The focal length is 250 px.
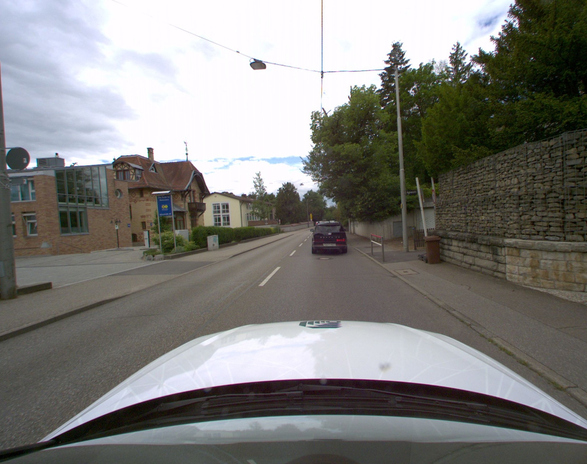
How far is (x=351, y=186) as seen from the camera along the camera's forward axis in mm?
19318

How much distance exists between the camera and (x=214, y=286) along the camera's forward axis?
7361 mm

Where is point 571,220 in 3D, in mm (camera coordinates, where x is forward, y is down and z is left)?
(4251, -202, -5171)

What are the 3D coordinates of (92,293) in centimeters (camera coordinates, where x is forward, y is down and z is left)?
(763, 166, 547)

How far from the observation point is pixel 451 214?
787 centimetres

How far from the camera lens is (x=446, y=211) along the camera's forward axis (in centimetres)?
818

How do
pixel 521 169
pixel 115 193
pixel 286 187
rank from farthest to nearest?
pixel 286 187 → pixel 115 193 → pixel 521 169

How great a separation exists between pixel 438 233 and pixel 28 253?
84.9ft

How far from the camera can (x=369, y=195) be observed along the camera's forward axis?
1863 centimetres

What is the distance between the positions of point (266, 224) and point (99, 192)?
28.9m

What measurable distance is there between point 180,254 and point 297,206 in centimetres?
5776

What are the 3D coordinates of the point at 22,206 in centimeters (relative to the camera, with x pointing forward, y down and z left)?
(1960, -182, 1873)

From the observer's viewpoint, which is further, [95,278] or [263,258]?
[263,258]

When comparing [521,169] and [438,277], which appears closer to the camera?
[521,169]

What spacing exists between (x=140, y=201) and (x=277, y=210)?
154ft

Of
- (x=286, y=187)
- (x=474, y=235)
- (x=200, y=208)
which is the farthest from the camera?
(x=286, y=187)

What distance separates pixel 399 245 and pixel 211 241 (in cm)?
1304

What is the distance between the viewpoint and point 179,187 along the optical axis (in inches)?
1305

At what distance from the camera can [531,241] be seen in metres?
4.68

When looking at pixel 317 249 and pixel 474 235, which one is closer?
pixel 474 235

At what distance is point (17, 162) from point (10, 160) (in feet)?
0.51

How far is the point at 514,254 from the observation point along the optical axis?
505 cm

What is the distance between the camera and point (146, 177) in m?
30.9
